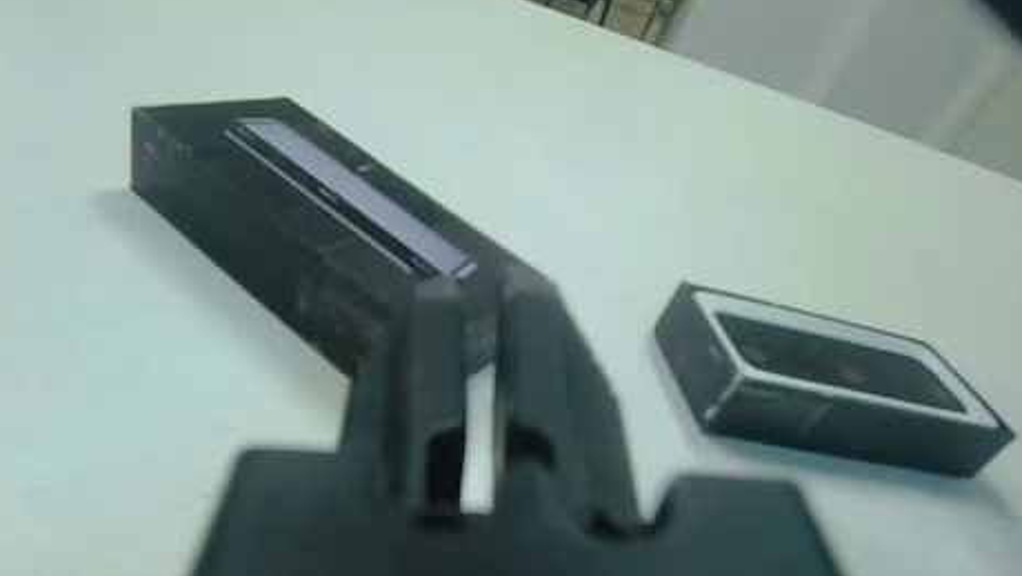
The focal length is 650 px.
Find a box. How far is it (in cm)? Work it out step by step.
Position in the image: (767, 372)
Edges: (660, 348), (1012, 434)
Span in the image = sqrt((1012 - 660)**2 + (434 - 348)**2) = 362 px
True span ~ 11.8 cm
Distance = focal length * true span / span in the image = 650 * 11.8 / 362 = 21.2 cm
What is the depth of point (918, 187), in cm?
53.5
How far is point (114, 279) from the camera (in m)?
0.166
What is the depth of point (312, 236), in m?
0.161
